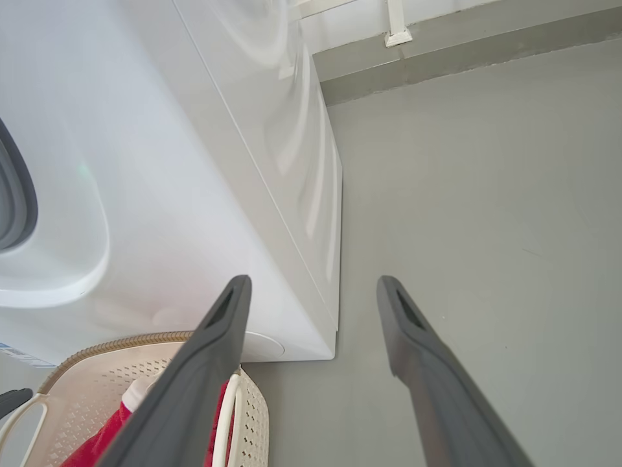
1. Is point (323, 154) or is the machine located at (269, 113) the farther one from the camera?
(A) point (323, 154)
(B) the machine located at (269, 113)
(A) point (323, 154)
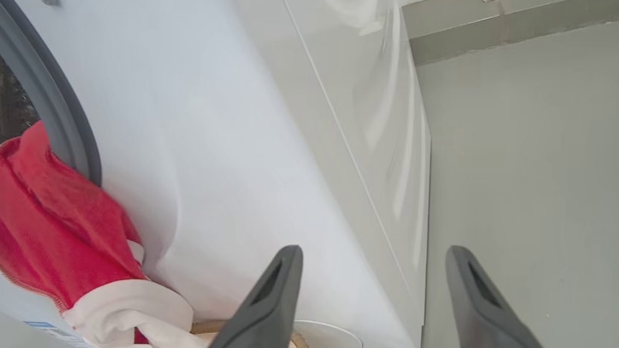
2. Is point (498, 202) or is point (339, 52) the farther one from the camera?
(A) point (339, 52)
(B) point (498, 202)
(B) point (498, 202)
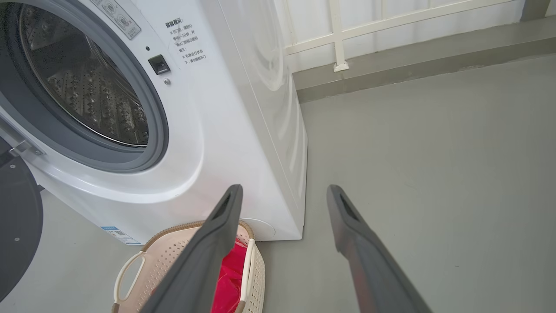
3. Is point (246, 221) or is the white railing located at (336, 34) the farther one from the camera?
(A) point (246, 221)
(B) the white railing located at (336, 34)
(B) the white railing located at (336, 34)
